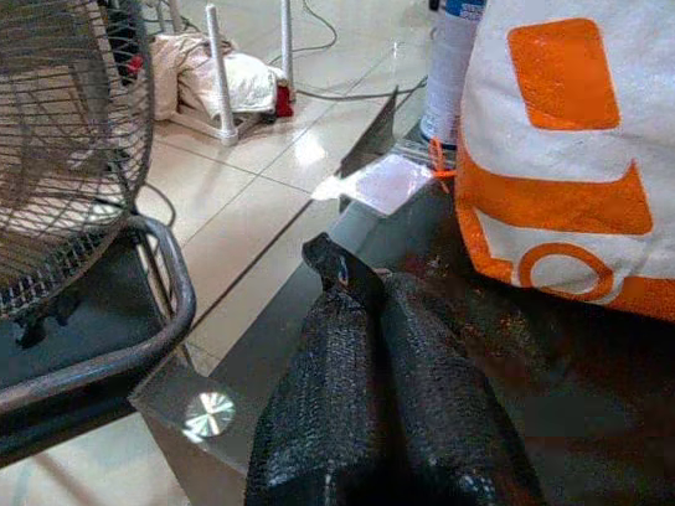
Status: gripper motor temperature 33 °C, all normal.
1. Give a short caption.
Gripper over a dark table beside a bag
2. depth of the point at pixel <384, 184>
~0.460 m
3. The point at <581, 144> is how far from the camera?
~0.267 m
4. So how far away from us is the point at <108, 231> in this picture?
~0.419 m
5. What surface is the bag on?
A dark, shiny tabletop
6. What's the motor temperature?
The gripper motor temperature is 33 °C.
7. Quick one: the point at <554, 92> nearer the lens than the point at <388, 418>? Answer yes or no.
no
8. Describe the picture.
A black gripper reaches over a dark, shiny table holding a white and orange bag and a can, with a fan on a black chair to the left and a tiled floor behind.
